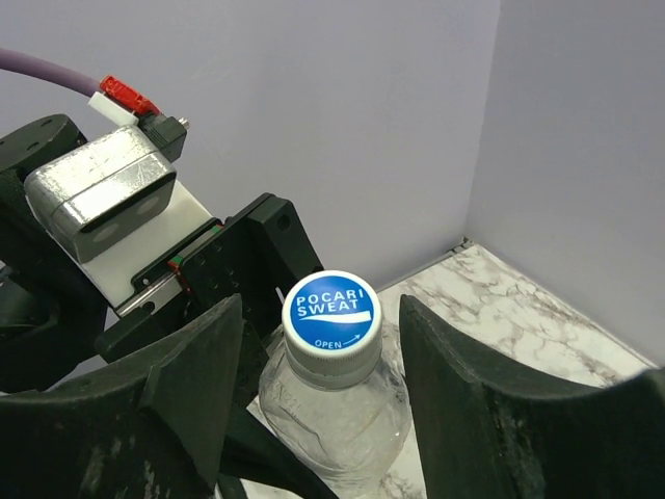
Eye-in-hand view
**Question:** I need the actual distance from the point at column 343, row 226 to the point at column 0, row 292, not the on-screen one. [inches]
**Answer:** 23.8 in

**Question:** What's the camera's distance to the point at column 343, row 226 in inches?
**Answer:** 31.2 in

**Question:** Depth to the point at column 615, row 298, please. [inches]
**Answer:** 29.7 in

